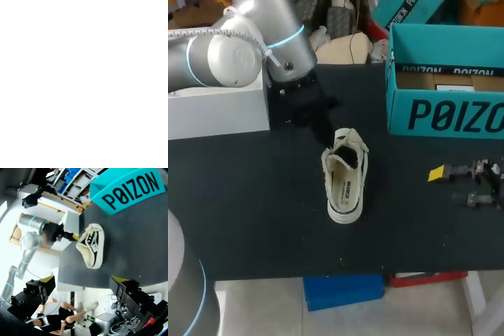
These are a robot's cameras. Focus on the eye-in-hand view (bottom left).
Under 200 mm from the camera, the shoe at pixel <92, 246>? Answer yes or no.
no
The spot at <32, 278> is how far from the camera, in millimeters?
about 1199 mm
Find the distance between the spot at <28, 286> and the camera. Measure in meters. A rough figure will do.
about 0.06 m
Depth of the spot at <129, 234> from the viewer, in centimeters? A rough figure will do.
about 26 cm
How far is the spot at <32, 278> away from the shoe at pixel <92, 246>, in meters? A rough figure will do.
about 1.53 m
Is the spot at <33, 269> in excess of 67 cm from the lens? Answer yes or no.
yes
